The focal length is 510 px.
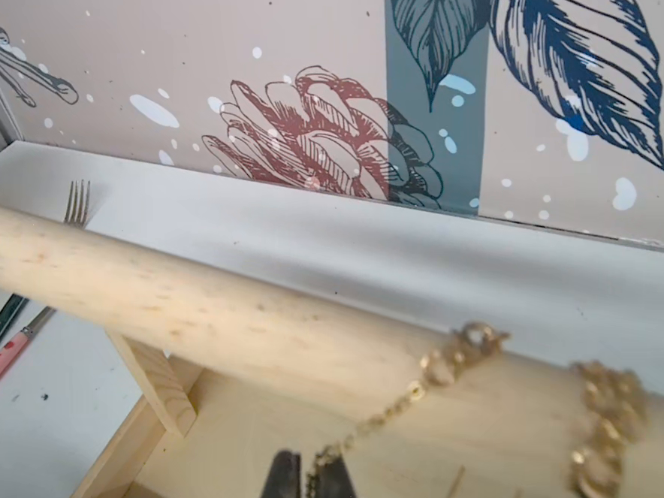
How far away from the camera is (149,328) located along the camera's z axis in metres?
0.17

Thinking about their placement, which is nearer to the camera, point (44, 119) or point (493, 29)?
point (493, 29)

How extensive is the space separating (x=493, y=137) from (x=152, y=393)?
329 millimetres

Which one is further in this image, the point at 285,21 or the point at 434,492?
the point at 285,21

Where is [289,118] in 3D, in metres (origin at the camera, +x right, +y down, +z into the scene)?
(-0.044, -0.126, 0.504)

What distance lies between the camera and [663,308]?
15.07 inches

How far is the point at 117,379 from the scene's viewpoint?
0.39 meters

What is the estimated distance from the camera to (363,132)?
0.48 metres

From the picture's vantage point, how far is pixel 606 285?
1.309ft

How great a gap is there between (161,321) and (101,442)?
0.23 m

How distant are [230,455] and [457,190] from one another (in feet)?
0.96

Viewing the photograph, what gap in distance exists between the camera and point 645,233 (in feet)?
1.46

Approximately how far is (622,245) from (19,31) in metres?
0.66

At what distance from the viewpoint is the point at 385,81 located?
0.44 metres

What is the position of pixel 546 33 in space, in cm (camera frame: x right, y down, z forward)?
(16.0, -15.2, 37.3)

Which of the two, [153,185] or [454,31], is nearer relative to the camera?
[454,31]

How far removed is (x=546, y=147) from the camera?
0.43m

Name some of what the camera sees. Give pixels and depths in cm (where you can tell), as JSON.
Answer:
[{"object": "gold necklace", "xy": [448, 366]}, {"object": "wooden stand", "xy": [136, 286], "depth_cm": 17.1}]
